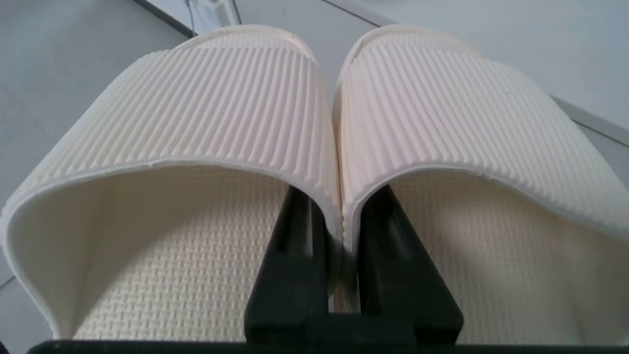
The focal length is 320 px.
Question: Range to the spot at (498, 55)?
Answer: 22.9 centimetres

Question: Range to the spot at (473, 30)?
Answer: 24.1 centimetres

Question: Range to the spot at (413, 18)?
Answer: 25.8 centimetres

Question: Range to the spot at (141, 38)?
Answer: 144.0 centimetres

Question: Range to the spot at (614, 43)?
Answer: 22.7 centimetres

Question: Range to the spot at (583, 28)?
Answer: 23.5 centimetres

